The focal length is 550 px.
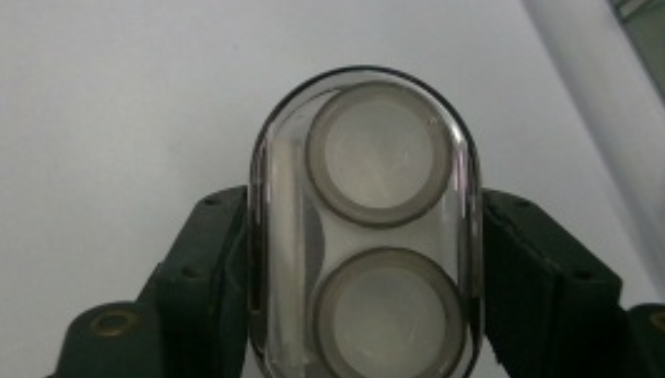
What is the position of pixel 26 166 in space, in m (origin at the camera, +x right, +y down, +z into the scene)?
(-0.074, -0.005, 0.128)

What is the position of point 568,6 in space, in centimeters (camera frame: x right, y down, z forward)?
(6.1, -4.7, 14.3)

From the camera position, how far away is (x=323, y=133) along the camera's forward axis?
84 millimetres

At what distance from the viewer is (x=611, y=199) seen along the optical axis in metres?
0.135

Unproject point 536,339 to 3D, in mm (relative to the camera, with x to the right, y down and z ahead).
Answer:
(27, 20, 72)

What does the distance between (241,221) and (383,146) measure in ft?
0.083

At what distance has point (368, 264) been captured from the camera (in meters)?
0.080

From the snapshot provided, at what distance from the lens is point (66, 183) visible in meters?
0.128

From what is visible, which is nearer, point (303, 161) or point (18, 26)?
point (303, 161)

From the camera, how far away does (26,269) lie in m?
0.124

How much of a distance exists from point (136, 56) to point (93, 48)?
0.011m

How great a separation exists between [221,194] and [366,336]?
3.4cm

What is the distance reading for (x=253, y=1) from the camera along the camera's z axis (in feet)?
0.453

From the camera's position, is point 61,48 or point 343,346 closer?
point 343,346

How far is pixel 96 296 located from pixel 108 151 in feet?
0.113

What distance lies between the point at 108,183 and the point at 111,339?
7.6cm

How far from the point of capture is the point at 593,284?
6.6cm

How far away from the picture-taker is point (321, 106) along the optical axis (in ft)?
0.283

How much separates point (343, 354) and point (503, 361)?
24 millimetres

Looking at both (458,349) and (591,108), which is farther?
(591,108)

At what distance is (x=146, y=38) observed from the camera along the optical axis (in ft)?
0.442
